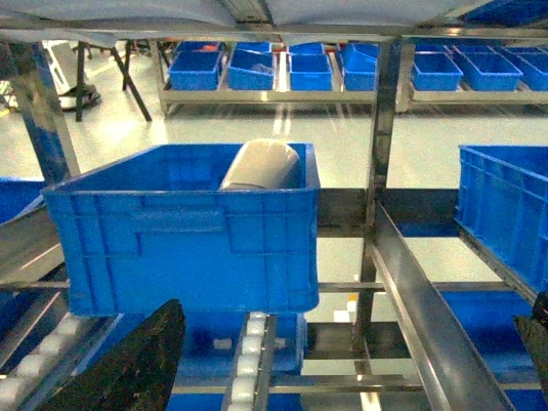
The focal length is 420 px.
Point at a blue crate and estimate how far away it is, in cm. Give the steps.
Pixel: (191, 232)
Edge pixels: (57, 231), (316, 227)
Span in the image = √((316 - 57)² + (231 - 227)²) = 259 px
Physical span ≈ 30.0 cm
Depth = focal length × physical span / span in the image = 420 × 30.0 / 259 = 48.6 cm
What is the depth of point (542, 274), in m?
0.57
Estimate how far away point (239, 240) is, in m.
0.49
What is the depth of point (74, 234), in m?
0.48
